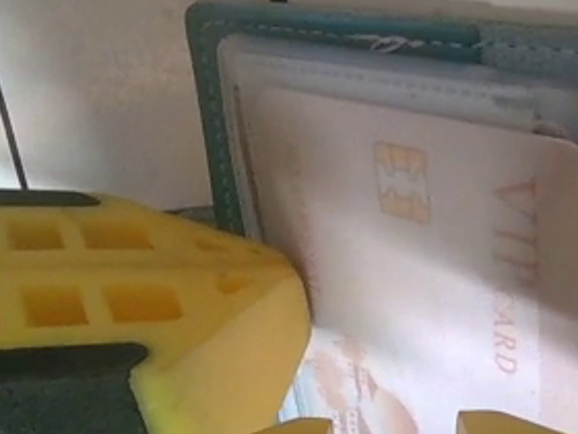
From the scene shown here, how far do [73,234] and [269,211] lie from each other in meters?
0.031

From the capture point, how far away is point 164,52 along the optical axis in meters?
0.154

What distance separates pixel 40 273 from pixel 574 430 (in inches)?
3.04

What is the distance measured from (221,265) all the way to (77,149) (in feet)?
0.250

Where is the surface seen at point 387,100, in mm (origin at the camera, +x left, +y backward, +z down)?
(-13, -107, -16)

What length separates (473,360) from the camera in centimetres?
11.6

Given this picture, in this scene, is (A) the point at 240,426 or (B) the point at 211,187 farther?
(B) the point at 211,187

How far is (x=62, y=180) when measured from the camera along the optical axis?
0.204m

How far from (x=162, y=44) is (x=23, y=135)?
2.69 inches

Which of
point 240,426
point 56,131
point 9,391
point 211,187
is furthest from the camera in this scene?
point 56,131

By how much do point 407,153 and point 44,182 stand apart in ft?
0.420

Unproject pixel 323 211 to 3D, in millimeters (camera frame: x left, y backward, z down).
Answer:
(-5, -125, -1)

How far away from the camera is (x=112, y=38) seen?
0.537 feet

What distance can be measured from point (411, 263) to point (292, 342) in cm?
2.8

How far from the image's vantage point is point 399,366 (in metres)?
0.128

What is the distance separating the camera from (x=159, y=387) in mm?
105

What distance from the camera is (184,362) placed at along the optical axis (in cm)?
10.8

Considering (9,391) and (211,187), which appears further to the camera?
(211,187)

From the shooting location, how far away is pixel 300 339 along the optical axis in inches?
5.36

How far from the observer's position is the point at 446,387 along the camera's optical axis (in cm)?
12.2

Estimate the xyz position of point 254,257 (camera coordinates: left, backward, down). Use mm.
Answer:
(5, -135, 6)

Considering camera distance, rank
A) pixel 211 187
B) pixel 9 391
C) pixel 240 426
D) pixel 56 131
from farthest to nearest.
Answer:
pixel 56 131
pixel 211 187
pixel 240 426
pixel 9 391

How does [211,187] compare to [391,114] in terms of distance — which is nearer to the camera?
[391,114]
